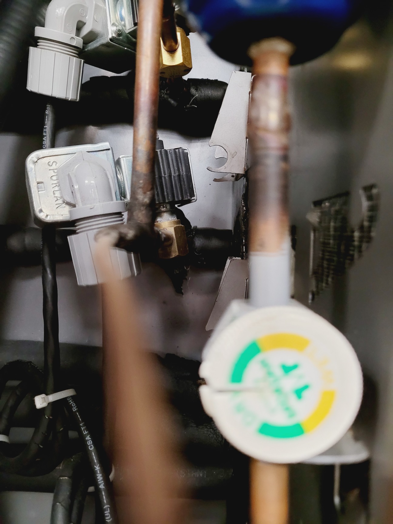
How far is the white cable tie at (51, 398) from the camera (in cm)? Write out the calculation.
Edges: (34, 403), (74, 390)
Actual span ≈ 2.1 cm
Apparent span = √((74 - 34)² + (403 - 390)²) = 42 px
Focal length ≈ 390 px
Depth = focal length × actual span / apparent span = 390 × 2.1 / 42 = 19.5 cm
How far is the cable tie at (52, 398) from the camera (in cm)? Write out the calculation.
Edges: (34, 403), (74, 390)
Actual span ≈ 2.1 cm
Apparent span = √((74 - 34)² + (403 - 390)²) = 42 px
Depth = focal length × actual span / apparent span = 390 × 2.1 / 42 = 19.5 cm
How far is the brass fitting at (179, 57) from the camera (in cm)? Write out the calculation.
Edges: (177, 26), (177, 77)
Actual span ≈ 3.3 cm
Apparent span = 77 - 26 = 51 px
Depth = focal length × actual span / apparent span = 390 × 3.3 / 51 = 25.2 cm
